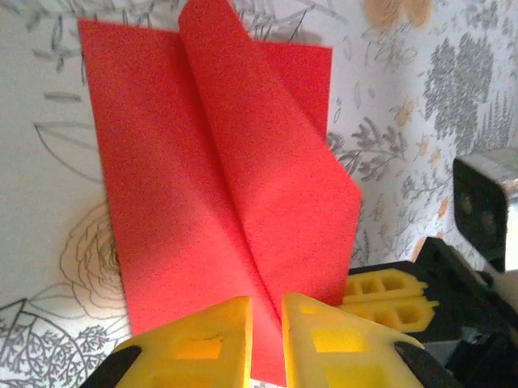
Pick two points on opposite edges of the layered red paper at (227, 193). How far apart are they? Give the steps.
True size ≈ 8.3 cm
Edge pixels: (110, 215), (345, 172)
Size in pixels = √((345 − 110)² + (215 − 172)²) = 239 px
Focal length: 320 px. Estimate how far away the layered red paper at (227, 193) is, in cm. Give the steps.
Depth = focal length × true size / size in pixels = 320 × 8.3 / 239 = 11.1 cm
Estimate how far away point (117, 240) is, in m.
0.10
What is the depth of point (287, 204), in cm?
12.3
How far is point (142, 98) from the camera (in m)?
0.09
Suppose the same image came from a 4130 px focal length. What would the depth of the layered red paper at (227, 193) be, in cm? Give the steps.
Depth = focal length × true size / size in pixels = 4130 × 8.3 / 239 = 143.4 cm
